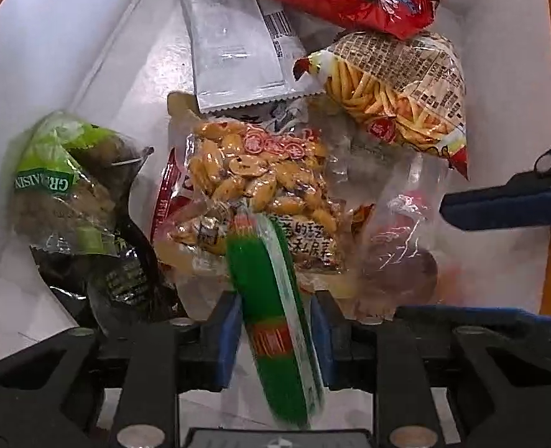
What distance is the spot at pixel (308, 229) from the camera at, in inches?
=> 7.9 inches
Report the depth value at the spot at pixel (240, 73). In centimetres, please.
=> 22.5 centimetres
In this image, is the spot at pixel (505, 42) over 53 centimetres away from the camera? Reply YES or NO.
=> NO
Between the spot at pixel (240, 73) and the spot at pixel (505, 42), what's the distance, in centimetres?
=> 15.0 centimetres
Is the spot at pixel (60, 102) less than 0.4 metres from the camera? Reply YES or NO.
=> YES
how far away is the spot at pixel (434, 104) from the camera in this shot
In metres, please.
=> 0.203 metres
